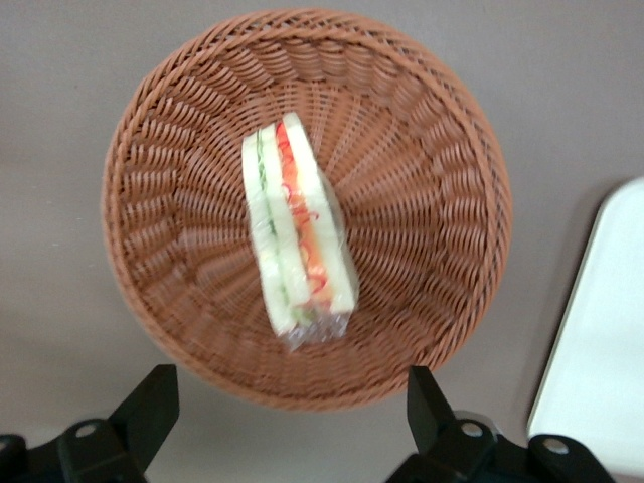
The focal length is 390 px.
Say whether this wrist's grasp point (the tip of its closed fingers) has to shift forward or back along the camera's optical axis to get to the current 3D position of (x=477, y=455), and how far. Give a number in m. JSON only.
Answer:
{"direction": "back", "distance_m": 0.070}

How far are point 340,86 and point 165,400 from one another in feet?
0.788

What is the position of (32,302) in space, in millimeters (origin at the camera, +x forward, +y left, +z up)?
(366, 276, -53)

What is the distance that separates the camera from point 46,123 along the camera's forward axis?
1.051 ft

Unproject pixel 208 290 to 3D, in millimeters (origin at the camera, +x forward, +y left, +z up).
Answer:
(341, 101, -38)

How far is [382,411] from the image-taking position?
0.377m

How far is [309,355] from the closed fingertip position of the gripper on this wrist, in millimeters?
185

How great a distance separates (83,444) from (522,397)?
0.374 meters

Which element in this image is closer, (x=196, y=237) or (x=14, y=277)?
(x=196, y=237)

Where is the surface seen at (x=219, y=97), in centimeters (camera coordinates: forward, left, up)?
(28.7, 7.8, 11.1)

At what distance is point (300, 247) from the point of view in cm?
22.7

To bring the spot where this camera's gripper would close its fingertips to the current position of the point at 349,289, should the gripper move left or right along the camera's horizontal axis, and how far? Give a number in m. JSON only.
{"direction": "right", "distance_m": 0.026}

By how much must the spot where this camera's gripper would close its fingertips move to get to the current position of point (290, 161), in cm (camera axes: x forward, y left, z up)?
(9.2, 1.0, 10.8)

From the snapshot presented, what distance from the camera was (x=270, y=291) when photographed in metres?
0.221

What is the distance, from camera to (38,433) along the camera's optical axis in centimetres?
40.8

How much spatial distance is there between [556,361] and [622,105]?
0.218 m

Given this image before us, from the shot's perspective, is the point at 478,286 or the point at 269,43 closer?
the point at 269,43

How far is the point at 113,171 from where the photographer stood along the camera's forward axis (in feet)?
0.901

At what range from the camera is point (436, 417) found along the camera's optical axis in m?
0.113

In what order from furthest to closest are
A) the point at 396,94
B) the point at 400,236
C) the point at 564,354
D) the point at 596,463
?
the point at 564,354, the point at 400,236, the point at 396,94, the point at 596,463

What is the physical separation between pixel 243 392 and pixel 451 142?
0.251m

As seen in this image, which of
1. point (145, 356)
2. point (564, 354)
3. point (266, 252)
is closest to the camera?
point (266, 252)

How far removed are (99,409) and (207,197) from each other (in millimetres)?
259

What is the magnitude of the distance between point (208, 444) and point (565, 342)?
0.357m

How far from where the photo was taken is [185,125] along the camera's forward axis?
29.2 cm

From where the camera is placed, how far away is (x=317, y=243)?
0.747 feet

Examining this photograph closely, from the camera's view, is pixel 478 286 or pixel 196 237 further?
pixel 196 237
